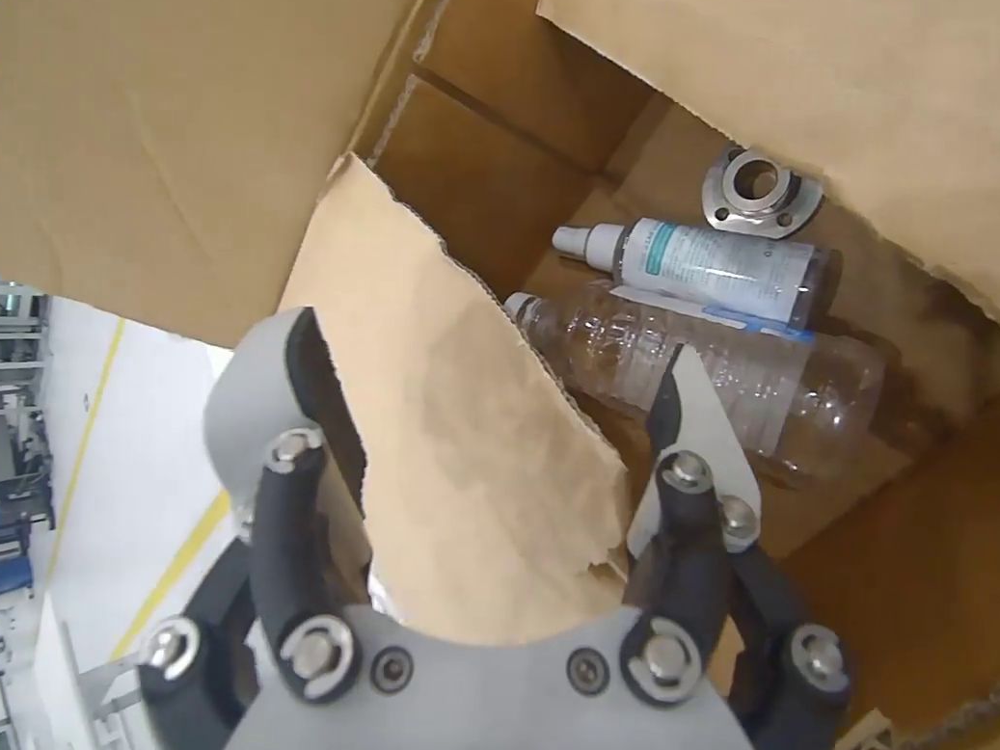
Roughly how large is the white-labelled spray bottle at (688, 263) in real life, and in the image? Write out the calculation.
Actual span: about 14.9 cm
Endpoints: (553, 235), (833, 294)
Apparent span = sqrt((833 - 553)^2 + (294 - 235)^2) = 286 px
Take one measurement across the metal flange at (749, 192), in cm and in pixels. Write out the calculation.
Actual span: about 5.7 cm
Endpoints: (702, 184), (819, 205)
Apparent span = sqrt((819 - 702)^2 + (205 - 184)^2) = 119 px
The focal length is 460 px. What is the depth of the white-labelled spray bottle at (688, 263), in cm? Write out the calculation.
Depth = focal length * actual span / apparent span = 460 * 14.9 / 286 = 24.0 cm
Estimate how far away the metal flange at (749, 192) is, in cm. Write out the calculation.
Depth = focal length * actual span / apparent span = 460 * 5.7 / 119 = 22.0 cm
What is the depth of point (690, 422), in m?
0.102
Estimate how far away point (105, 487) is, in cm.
287.8
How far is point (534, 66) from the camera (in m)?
0.190
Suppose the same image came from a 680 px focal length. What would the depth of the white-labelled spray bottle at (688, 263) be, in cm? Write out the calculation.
Depth = focal length * actual span / apparent span = 680 * 14.9 / 286 = 35.4 cm
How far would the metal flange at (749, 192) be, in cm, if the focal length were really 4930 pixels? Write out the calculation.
Depth = focal length * actual span / apparent span = 4930 * 5.7 / 119 = 236.1 cm
